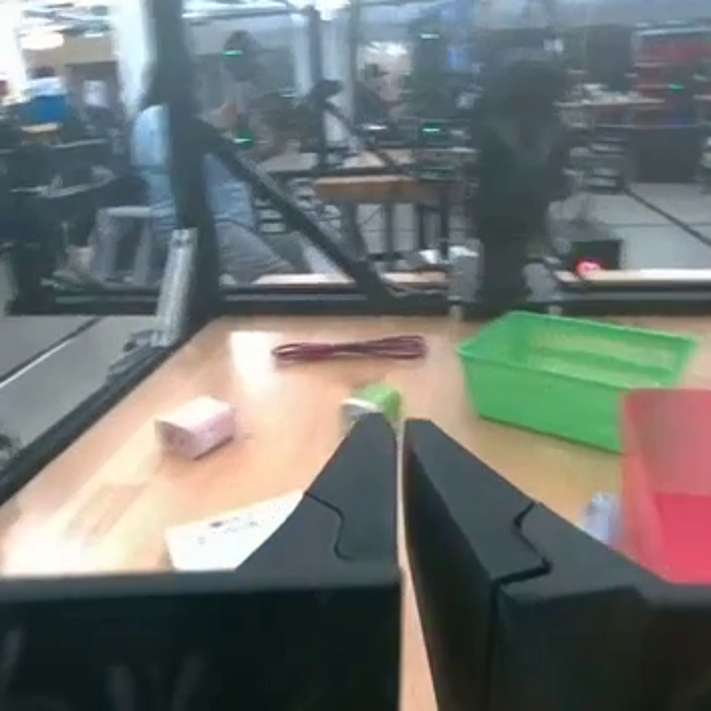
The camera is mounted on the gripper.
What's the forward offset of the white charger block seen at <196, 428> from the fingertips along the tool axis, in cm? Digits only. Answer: 32.7
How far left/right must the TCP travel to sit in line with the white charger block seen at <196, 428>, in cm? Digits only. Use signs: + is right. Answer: -12.2
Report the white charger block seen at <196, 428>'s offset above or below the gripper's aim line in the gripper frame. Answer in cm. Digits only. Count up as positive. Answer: -16.5
